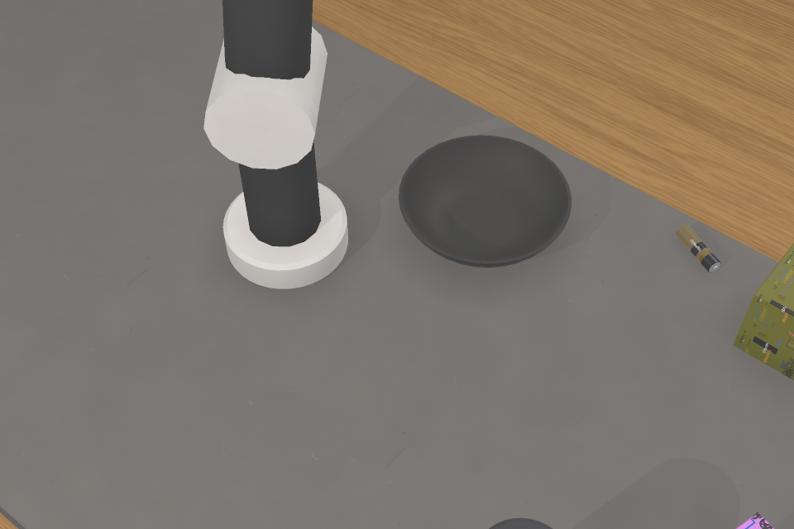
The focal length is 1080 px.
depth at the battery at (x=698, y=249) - 992 millimetres
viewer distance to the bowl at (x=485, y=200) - 1043 millimetres
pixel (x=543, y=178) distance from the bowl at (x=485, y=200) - 60 millimetres
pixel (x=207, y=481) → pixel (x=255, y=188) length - 245 millimetres
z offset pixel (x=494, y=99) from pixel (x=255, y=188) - 1273 millimetres
